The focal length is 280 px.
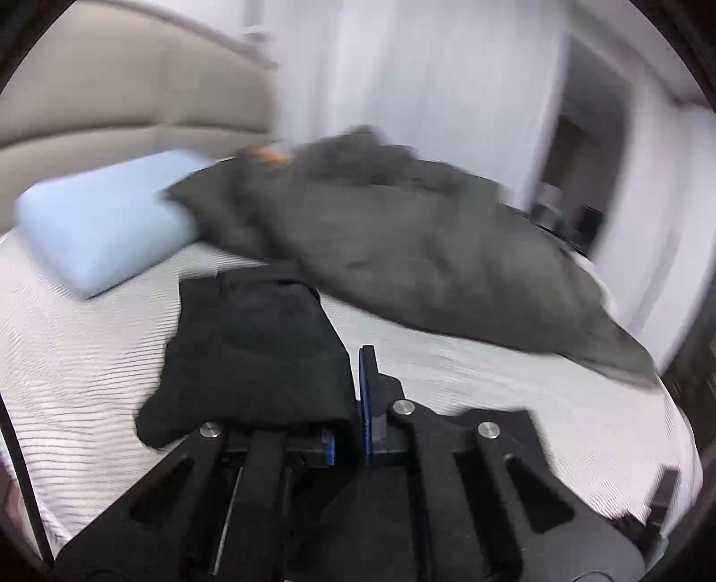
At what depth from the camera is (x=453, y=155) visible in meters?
1.668

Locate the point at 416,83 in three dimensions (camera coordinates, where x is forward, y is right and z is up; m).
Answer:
(1.485, 0.437, 1.389)

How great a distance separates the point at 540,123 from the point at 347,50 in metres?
1.468

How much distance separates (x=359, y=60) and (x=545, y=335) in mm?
1999

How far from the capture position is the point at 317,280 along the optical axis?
620mm

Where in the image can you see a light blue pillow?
(103,223)

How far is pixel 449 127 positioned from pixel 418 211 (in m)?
1.377

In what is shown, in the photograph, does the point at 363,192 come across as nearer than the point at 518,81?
Yes

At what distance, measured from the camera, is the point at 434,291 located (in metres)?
0.560

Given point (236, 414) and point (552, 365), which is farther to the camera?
point (552, 365)

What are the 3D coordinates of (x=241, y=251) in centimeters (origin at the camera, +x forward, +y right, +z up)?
(66.8, -28.4, 9.0)

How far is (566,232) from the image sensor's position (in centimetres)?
250.5

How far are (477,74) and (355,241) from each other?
1.749m

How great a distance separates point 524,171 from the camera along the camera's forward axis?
155.5 cm

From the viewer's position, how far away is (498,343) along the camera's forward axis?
1.907ft

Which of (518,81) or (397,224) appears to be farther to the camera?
(518,81)

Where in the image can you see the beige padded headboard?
[112, 112]

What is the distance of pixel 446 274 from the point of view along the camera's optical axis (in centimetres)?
56.0

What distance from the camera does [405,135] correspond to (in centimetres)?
168.3
